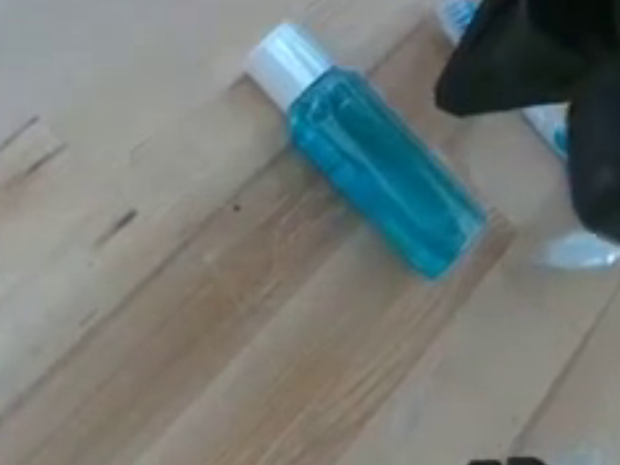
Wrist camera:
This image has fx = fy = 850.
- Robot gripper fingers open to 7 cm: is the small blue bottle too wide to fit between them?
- No
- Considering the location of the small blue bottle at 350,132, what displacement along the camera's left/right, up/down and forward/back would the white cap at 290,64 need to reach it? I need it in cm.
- Right by 1.8 cm, down by 2.0 cm, forward by 0.4 cm
